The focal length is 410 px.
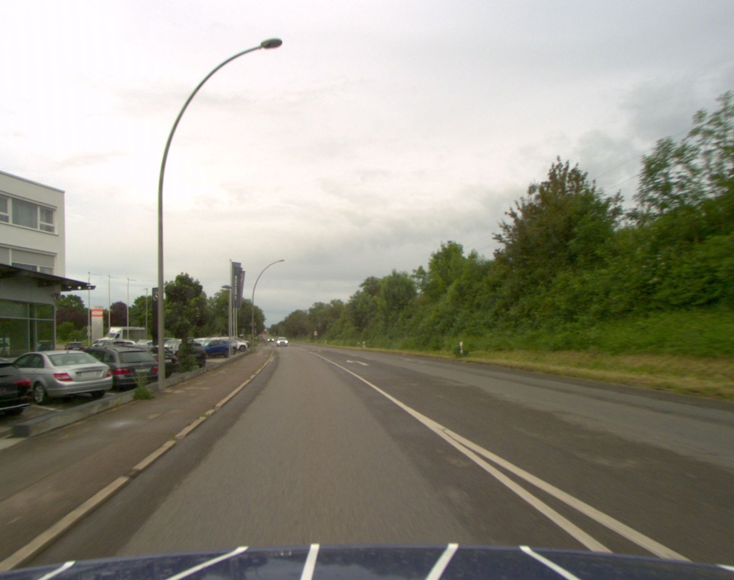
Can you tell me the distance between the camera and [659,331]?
13591 mm

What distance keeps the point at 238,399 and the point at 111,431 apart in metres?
4.39

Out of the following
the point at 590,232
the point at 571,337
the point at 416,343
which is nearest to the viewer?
the point at 571,337

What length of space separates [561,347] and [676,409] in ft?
30.6

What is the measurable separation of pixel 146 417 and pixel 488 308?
2360 cm

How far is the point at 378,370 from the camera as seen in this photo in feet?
61.2

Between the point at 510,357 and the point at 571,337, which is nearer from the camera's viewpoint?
the point at 571,337

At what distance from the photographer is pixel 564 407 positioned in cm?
917

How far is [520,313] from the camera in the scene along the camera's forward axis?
23.4 m

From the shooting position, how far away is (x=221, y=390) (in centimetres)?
1213

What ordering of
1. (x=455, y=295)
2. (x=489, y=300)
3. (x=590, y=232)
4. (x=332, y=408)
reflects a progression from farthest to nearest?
(x=455, y=295), (x=489, y=300), (x=590, y=232), (x=332, y=408)

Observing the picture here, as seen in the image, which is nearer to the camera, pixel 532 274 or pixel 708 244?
pixel 708 244

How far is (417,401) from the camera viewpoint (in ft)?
32.5

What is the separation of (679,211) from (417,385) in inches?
385

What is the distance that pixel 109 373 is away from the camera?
10.8m

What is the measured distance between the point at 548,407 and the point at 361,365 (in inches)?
546

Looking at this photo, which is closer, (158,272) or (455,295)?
(158,272)

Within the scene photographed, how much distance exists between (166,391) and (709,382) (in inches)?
563

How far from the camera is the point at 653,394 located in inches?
428

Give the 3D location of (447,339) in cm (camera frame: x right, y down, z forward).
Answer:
(562, 379, 3066)

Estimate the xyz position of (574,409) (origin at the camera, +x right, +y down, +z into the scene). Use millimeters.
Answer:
(4245, 2532, 8908)

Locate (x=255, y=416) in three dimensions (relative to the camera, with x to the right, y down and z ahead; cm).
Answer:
(-245, 275, 837)

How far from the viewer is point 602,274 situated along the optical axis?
18898 millimetres
